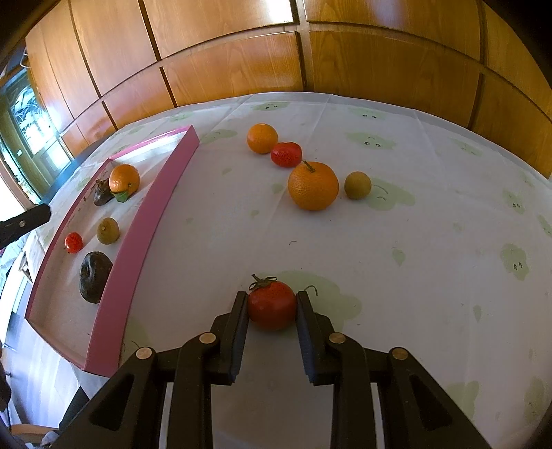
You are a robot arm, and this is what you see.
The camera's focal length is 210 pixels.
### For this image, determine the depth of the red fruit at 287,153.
Somewhere near 19cm.

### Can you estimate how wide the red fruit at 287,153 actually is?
Just about 3cm.

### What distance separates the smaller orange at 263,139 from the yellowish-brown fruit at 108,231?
They're about 19cm apart.

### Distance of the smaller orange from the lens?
Estimated at 21cm.

